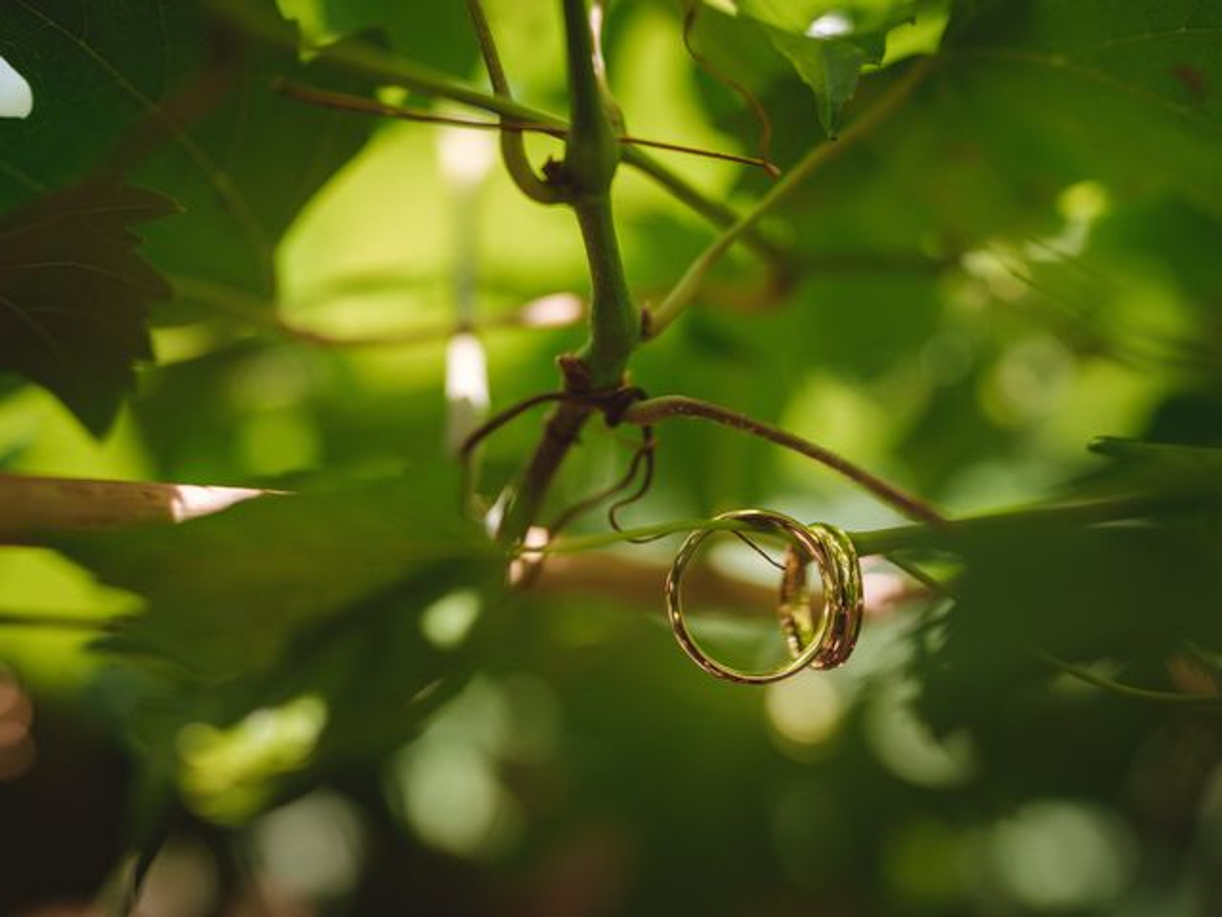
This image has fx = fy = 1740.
(1) Tell me the width of the green plant stem at (927, 533) in the real world. (Unit: mm) No need to be exact.
Solution: Around 2 mm.
(2) How long is the thin twig at (501, 127) physically in mm? No need to be exact.
Solution: Around 64 mm.
(3) How far does the thin twig at (501, 127) lie from the point of view of this shot in mm? No need to be exact.
Solution: Around 208 mm.
(4) How much length does the green vine branch at (783, 442) have in mm? No need to be exact.
Solution: Around 41 mm.
